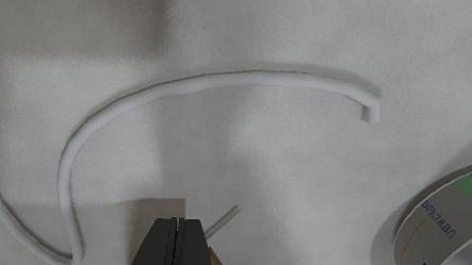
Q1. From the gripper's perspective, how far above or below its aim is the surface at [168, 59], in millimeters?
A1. Up by 67mm.

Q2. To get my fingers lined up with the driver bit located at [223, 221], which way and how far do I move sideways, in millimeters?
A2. Right by 19mm.

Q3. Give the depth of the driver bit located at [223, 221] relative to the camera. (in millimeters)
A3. Approx. 156mm.

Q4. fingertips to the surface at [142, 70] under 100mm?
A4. Yes.

